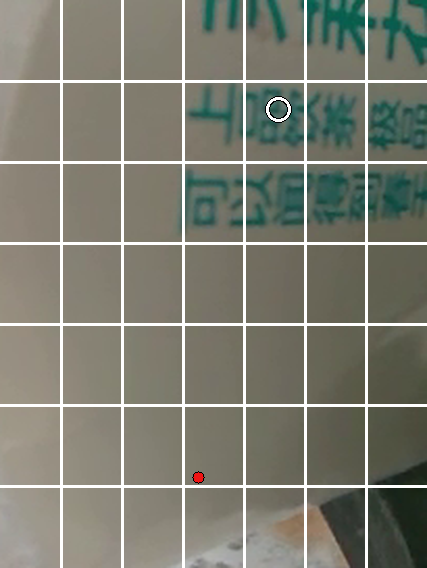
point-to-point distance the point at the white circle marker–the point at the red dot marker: 2.9 cm
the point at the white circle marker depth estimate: 6.1 cm
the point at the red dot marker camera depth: 6.6 cm
